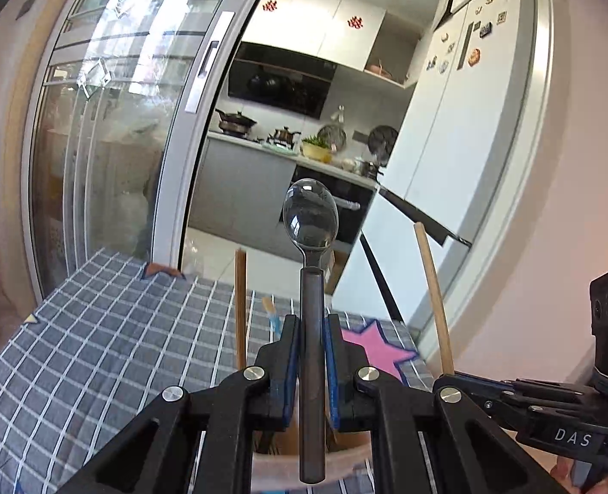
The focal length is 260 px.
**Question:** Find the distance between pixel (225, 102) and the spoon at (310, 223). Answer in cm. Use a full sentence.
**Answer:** Between pixel (225, 102) and the spoon at (310, 223), the distance is 243.9 centimeters.

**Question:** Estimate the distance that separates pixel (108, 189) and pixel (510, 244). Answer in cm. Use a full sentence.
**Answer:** A string stretched from pixel (108, 189) to pixel (510, 244) would measure 91.4 centimeters.

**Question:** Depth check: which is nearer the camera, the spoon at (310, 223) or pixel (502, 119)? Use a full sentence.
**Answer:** In this photo, of the spoon at (310, 223) and pixel (502, 119), the one closer to the camera is the spoon at (310, 223).

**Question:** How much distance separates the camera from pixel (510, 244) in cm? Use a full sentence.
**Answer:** The range from the camera to pixel (510, 244) is 40.7 centimeters.

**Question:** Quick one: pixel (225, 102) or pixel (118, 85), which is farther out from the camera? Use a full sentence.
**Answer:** Looking at pixel (118, 85) and pixel (225, 102), the one further back is pixel (225, 102).

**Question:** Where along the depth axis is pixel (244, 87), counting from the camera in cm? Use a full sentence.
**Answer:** In this image, the depth of pixel (244, 87) is roughly 199.2 centimeters.

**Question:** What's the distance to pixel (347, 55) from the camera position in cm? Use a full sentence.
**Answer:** Relative to the camera, pixel (347, 55) sits at a depth of 160.6 centimeters.

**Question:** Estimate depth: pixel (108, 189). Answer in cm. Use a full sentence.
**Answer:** The z-distance from the camera to pixel (108, 189) is 52.0 centimeters.

